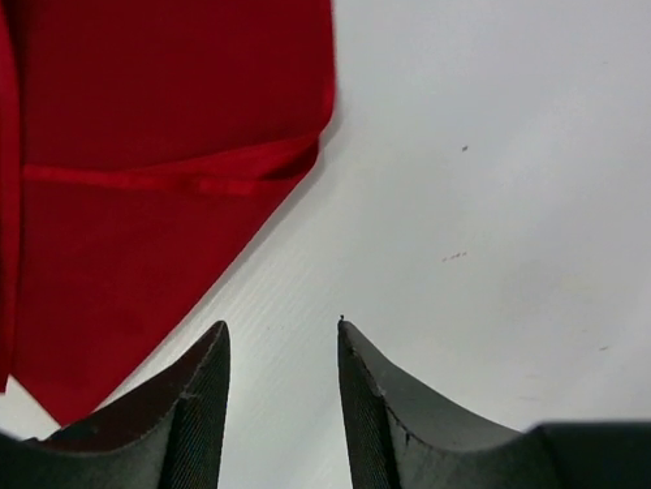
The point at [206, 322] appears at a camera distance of 12 inches.
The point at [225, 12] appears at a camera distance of 12 inches.
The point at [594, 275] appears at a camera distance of 12 inches.
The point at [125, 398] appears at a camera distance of 4 inches.
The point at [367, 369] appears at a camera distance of 4 inches.
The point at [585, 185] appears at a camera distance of 12 inches.
